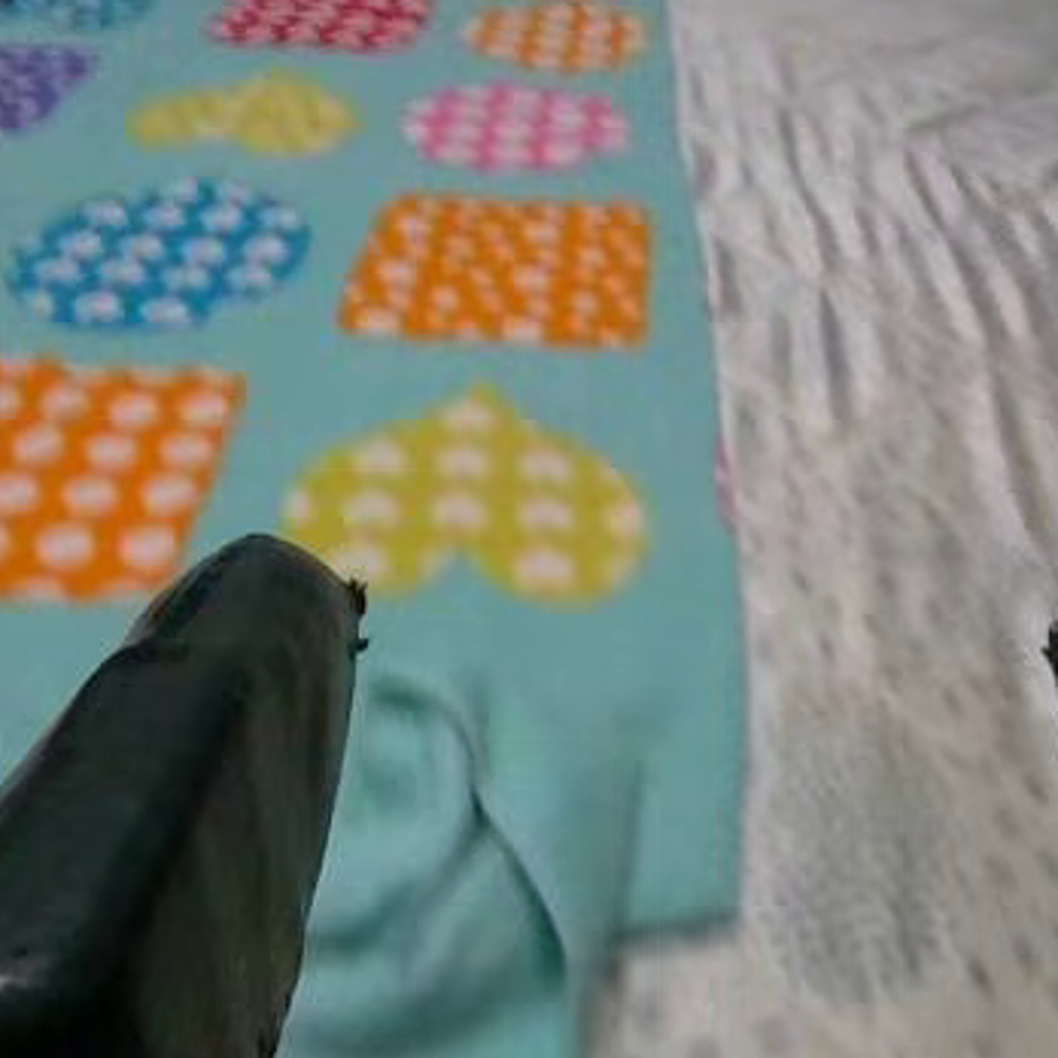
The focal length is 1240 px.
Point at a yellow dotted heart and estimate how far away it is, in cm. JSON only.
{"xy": [472, 481], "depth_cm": 46.6}
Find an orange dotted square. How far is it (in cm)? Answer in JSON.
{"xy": [7, 475], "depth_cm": 45.2}
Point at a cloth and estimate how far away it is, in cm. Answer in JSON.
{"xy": [284, 223], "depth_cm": 61.6}
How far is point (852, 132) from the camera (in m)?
0.766
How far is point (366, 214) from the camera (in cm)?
62.7
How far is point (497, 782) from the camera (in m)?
0.311
